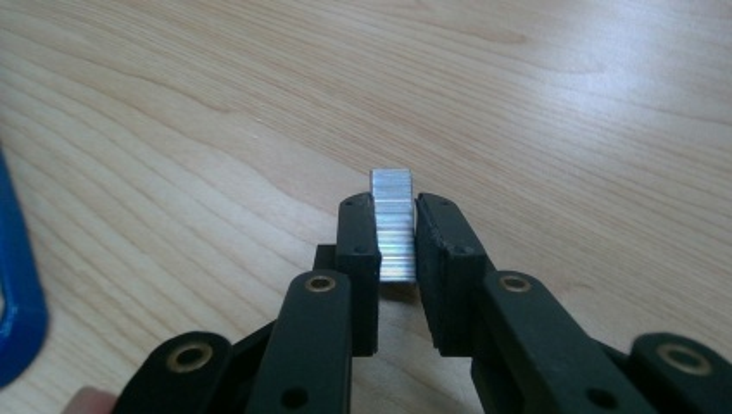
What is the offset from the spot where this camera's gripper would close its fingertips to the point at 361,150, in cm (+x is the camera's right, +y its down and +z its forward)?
(-1.0, -2.7, 2.3)

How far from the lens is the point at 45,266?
11.6 centimetres

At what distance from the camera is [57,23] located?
0.558 feet

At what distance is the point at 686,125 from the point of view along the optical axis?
0.139 metres

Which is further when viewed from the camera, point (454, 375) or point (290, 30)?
point (290, 30)

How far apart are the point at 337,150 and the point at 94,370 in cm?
9.8

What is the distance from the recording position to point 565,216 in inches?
4.81

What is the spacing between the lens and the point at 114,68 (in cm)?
15.7

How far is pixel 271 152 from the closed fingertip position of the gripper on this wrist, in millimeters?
55

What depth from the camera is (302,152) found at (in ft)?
0.444

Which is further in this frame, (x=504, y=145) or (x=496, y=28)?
(x=496, y=28)

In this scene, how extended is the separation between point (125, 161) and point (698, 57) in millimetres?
231

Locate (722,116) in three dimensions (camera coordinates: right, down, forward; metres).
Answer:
(0.134, -0.034, 0.141)

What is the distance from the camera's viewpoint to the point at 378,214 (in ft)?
0.316

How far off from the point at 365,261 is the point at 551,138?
10.0 centimetres

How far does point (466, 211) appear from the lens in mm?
124

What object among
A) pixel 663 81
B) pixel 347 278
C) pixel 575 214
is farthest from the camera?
pixel 663 81

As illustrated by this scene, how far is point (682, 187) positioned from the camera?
126 mm

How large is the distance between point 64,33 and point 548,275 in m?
0.220

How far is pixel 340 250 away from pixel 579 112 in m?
0.119

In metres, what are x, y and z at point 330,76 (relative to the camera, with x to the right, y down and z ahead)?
(-0.014, -0.053, 0.153)

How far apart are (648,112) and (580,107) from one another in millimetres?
25

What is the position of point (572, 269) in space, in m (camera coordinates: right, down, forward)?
(0.063, 0.019, 0.114)

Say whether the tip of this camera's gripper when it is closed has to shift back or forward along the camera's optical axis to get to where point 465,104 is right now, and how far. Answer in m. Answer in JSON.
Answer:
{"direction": "forward", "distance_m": 0.033}

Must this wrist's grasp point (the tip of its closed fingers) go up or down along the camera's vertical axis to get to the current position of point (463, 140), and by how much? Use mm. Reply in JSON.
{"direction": "up", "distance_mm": 31}

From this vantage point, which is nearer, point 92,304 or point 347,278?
point 347,278

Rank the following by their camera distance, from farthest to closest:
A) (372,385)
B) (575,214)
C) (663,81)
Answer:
1. (663,81)
2. (575,214)
3. (372,385)
